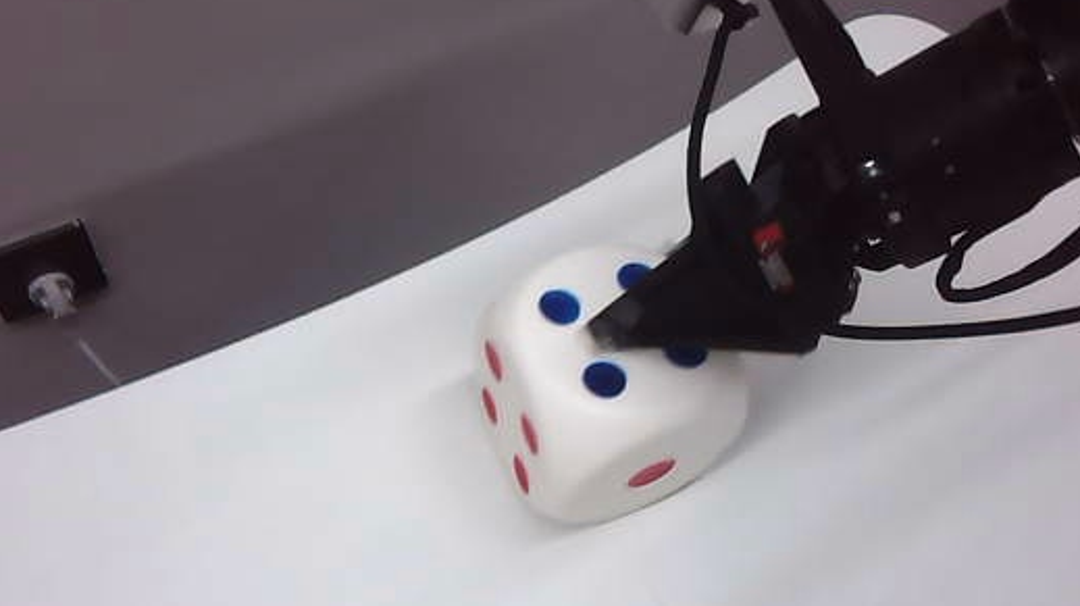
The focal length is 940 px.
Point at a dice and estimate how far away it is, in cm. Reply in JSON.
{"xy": [602, 411], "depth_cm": 33.7}
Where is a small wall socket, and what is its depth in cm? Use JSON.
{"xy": [34, 269], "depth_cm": 77.5}
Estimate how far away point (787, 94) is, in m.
0.54
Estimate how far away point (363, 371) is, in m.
0.42
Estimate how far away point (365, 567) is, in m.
0.37
